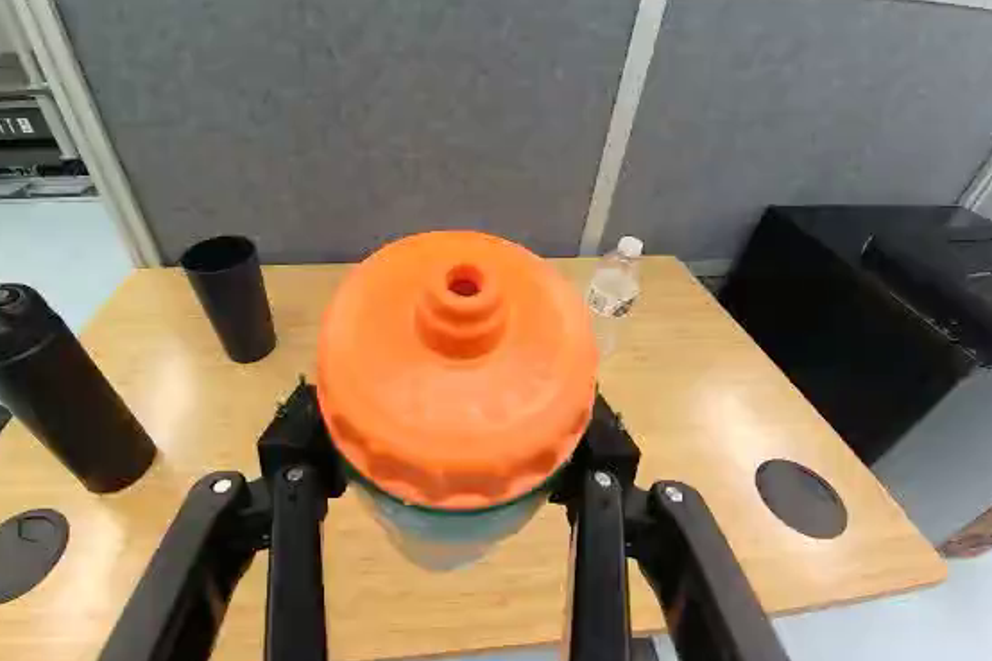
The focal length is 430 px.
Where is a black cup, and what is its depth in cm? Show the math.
Position in the image: (230, 307)
Edges: (210, 239), (266, 353)
Span in the image = √((266 - 210)² + (353 - 239)²) = 127 px
Real span ≈ 17.5 cm
Distance = focal length · real span / span in the image = 430 · 17.5 / 127 = 59.3 cm
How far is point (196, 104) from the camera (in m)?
0.66
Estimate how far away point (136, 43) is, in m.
0.60
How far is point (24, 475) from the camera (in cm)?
47.1
